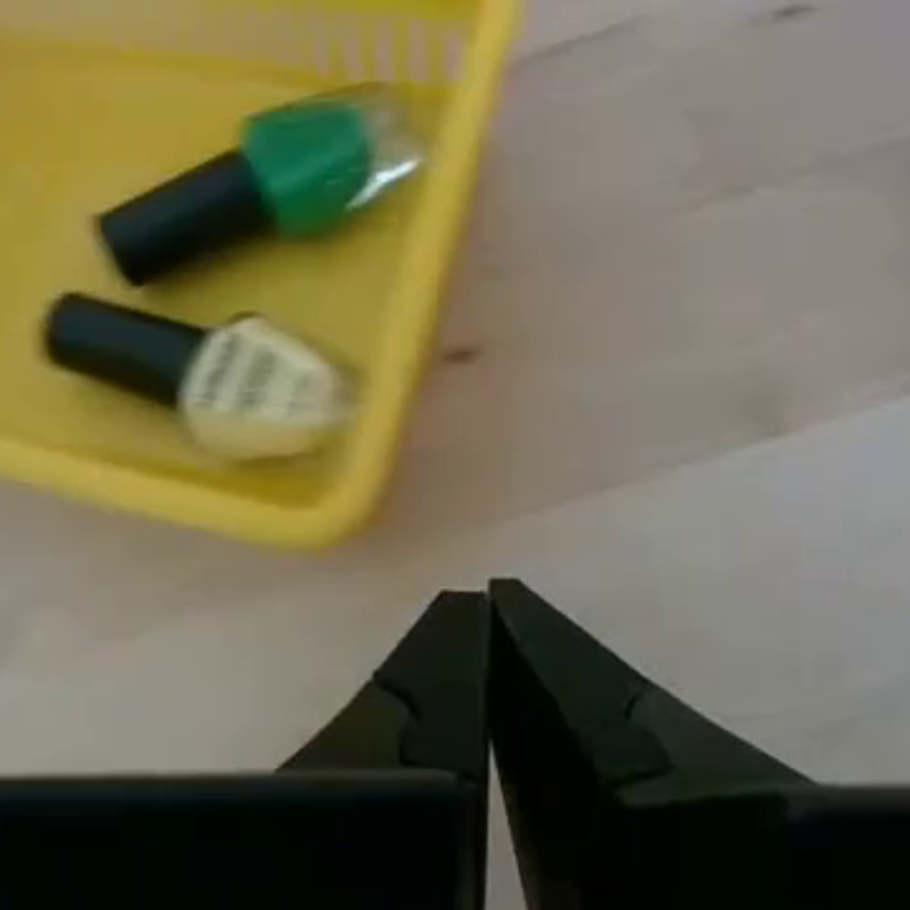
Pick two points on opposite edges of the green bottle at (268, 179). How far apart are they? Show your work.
Physical span ≈ 6.4 cm
Endpoints: (102, 231), (411, 135)
Span in the image = sqrt((411 - 102)^2 + (231 - 135)^2) = 324 px
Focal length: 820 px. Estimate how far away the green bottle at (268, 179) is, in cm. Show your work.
Depth = focal length * physical span / span in the image = 820 * 6.4 / 324 = 16.2 cm
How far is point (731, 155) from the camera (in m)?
0.157
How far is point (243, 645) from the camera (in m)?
0.145
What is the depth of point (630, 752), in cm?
6.3
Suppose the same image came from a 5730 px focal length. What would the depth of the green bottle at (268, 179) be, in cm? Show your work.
Depth = focal length * physical span / span in the image = 5730 * 6.4 / 324 = 113.2 cm
